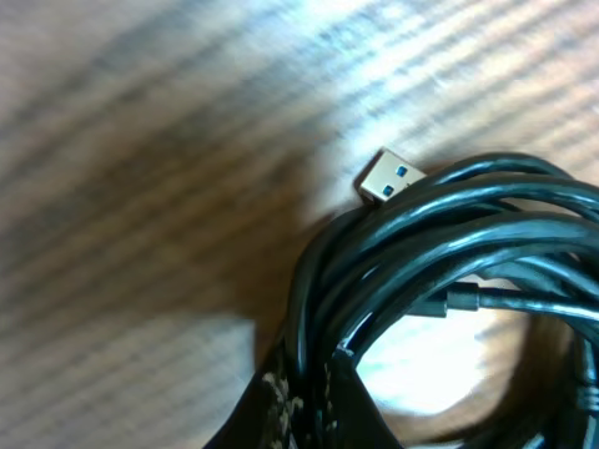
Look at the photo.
### Let me know the depth of the spot at pixel (489,100). Answer in cm.
The spot at pixel (489,100) has a depth from the camera of 10.2 cm.

### What's the range from the camera to the spot at pixel (280,359), in cm?
From the viewpoint of this photo, the spot at pixel (280,359) is 8.4 cm away.

### quick q: the spot at pixel (228,31) under 4 cm from the cam?
no

### Not the pixel distance, the real one: how far is the spot at pixel (228,31) from the spot at pixel (135,291), in cm?
From the spot at pixel (228,31) to the spot at pixel (135,291) it is 6.7 cm.

### How far into the scene is the spot at pixel (568,121), counting from the camera, in cm?
Looking through the camera, the spot at pixel (568,121) is about 10.6 cm away.

### Could you estimate how far the spot at pixel (135,291) is from the camera, in cm?
The spot at pixel (135,291) appears at a camera distance of 10.5 cm.

### Range to the spot at pixel (384,56), in cm?
The z-distance from the camera to the spot at pixel (384,56) is 9.7 cm.

